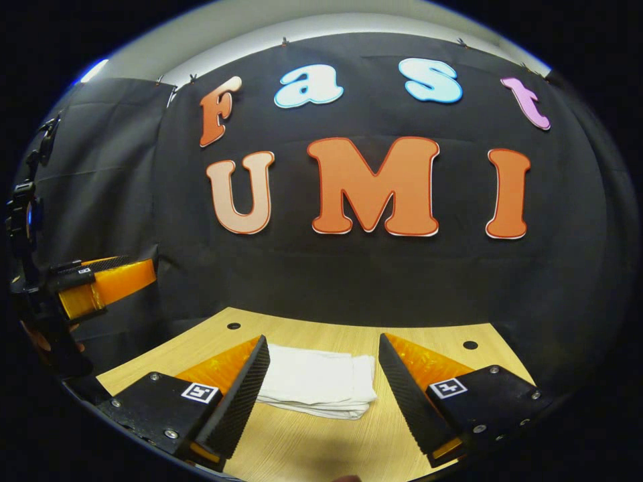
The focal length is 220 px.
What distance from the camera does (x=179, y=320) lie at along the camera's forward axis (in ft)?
2.39

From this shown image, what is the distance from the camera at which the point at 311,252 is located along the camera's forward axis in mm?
662

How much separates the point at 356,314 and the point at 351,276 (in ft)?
0.56

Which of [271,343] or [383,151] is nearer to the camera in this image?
[383,151]

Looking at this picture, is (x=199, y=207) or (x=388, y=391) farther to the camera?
(x=199, y=207)

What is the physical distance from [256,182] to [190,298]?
1.991 feet

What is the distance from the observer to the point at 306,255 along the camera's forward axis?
2.199 ft

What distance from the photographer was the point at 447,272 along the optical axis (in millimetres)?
565

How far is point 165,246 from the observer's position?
26.30 inches

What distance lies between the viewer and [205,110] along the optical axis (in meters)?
0.60

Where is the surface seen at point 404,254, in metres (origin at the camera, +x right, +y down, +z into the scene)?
(0.241, 0.044, 0.586)

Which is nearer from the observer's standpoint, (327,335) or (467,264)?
(467,264)

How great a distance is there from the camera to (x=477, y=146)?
1.429ft

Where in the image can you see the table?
(304, 449)

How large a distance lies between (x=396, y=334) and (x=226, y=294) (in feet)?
2.29

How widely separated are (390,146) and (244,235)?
56.2 centimetres

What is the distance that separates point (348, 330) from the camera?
0.68 metres

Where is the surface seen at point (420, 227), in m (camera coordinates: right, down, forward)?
(0.273, -0.044, 0.549)
